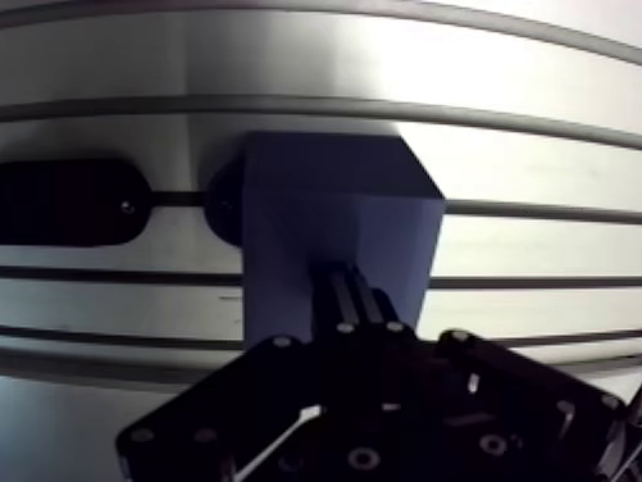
how far behind the blue block located at (341, 205), depth-wise, is the surface at (420, 140) in inches? Just the number.

2.4

Between the surface at (287, 212) and the slotted table located at (565, 154), which is further from where the shot was taken?

slotted table located at (565, 154)

For my depth test, please say which of the black oval plate located at (63, 200) and the surface at (123, 315) is the farther object.

surface at (123, 315)

Which one is deeper in the image, the surface at (201, 299) or the surface at (518, 362)?

surface at (201, 299)

how far away is the surface at (602, 274) from the camera in this shot
(in inches) Just the number.

11.6

So is the surface at (452, 253) further from the camera than 4.5 inches, would you say?

yes

